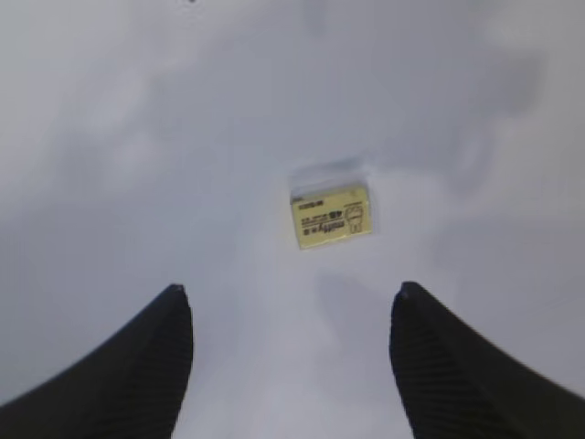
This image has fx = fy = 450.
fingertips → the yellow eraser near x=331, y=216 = 3 inches
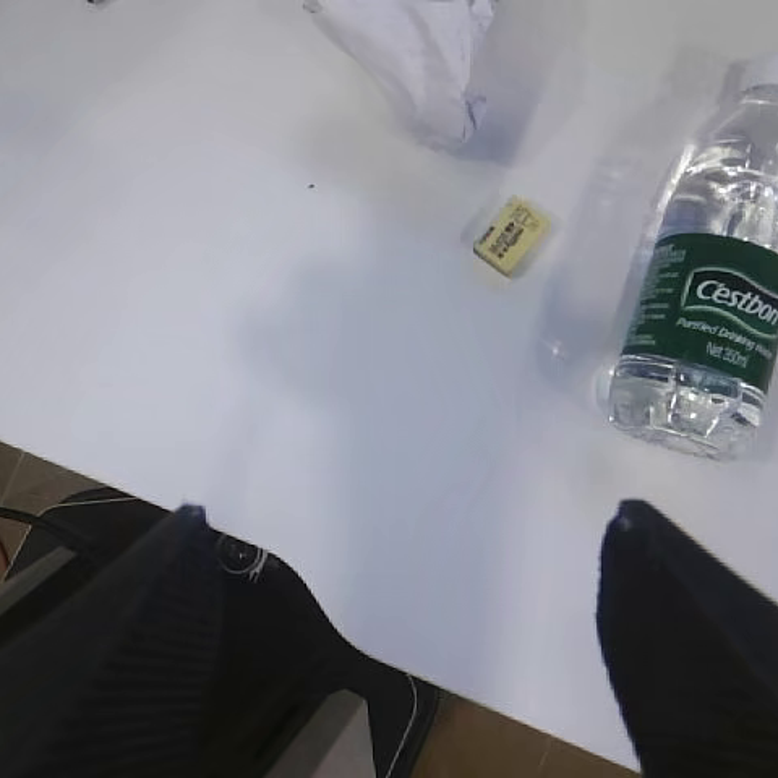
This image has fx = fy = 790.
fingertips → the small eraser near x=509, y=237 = 11 inches
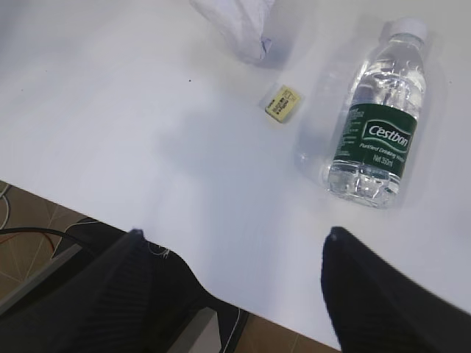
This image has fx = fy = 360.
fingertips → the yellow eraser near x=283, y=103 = 10 inches
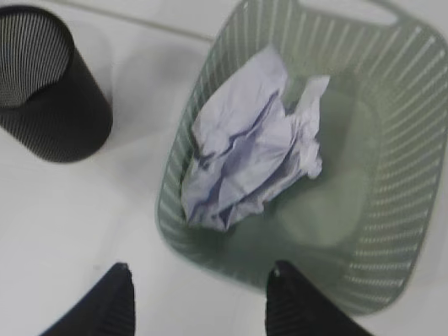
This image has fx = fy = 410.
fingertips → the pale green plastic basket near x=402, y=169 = 9 inches
